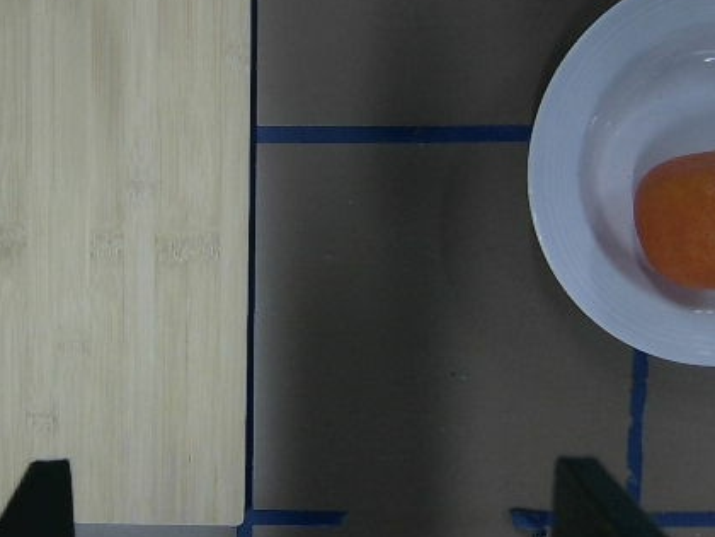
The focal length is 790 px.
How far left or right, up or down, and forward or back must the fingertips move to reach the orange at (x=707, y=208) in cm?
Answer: 23 cm to the right, then 2 cm up, then 25 cm forward
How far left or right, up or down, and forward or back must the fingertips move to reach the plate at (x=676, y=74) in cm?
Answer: 23 cm to the right, then 9 cm up, then 31 cm forward
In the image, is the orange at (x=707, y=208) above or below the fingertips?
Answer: above
